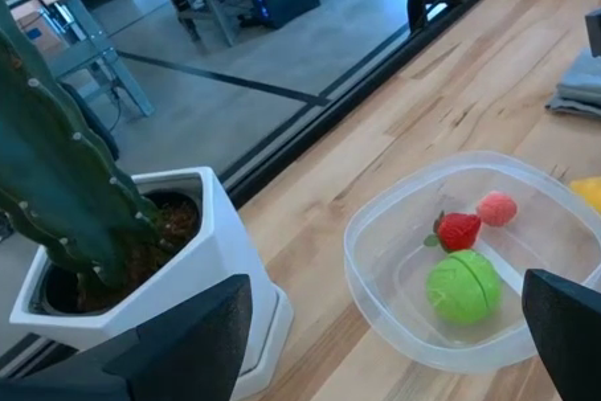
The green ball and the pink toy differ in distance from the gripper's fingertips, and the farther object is the pink toy.
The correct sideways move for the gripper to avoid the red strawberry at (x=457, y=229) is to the left.
